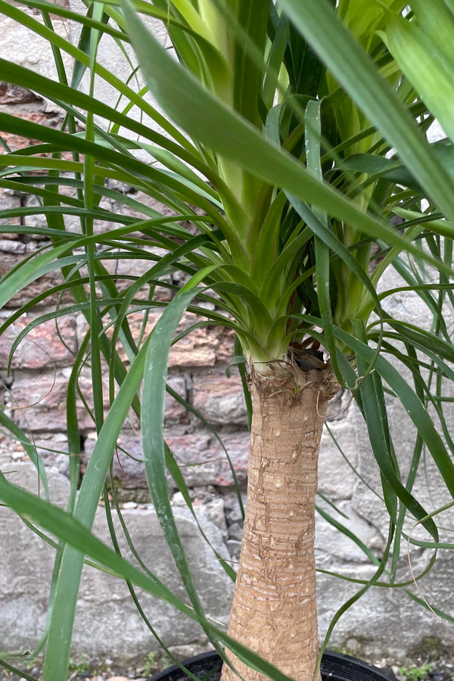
The weathered brick at (187, 456) is at a depth of 101.1 cm.
Seen from the camera, the stone block at (337, 462) lies at a depth of 99.4 cm.
